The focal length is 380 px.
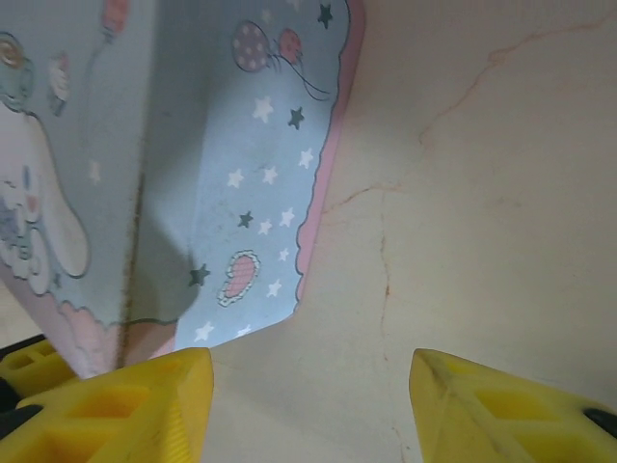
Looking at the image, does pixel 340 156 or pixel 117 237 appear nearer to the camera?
pixel 117 237

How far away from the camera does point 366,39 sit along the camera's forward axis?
0.125 meters

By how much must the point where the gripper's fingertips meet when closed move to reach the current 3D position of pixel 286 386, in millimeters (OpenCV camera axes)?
(-10, 31, 64)

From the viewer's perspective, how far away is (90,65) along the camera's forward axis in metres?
0.088

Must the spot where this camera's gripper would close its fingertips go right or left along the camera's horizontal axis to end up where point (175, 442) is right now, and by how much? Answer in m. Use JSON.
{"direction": "left", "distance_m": 0.026}

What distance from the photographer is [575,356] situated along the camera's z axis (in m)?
0.096

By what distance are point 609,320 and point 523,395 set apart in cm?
4.0

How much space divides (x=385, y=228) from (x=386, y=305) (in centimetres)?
2.6

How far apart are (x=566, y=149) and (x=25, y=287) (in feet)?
0.564

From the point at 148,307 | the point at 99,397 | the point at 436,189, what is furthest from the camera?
the point at 436,189

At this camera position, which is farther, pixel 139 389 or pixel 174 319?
pixel 174 319

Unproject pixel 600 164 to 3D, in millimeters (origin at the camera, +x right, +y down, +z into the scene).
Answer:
(71, -16, 90)

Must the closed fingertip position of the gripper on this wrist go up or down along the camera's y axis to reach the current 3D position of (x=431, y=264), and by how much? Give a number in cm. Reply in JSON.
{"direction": "up", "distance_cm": 2.3}

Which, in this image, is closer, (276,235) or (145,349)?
(145,349)

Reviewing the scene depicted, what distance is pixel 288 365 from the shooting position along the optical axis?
15.6 centimetres

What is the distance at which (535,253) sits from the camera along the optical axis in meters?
0.100

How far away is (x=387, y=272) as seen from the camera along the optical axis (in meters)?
0.127

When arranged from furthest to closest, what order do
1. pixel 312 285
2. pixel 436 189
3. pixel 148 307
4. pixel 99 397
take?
1. pixel 312 285
2. pixel 436 189
3. pixel 148 307
4. pixel 99 397

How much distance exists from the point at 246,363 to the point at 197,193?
10.6 cm

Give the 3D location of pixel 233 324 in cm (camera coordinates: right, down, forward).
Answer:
(-2.3, 3.0, 12.0)

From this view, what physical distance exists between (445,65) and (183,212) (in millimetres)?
85

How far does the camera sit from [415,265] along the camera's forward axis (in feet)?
0.395

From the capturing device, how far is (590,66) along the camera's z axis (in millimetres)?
90

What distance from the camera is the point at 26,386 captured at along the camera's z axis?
0.170 metres

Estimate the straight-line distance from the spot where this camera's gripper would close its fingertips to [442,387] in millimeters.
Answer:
32

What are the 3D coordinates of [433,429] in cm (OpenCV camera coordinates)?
(2.6, 4.1, 7.9)

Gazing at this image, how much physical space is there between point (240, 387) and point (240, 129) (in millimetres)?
128
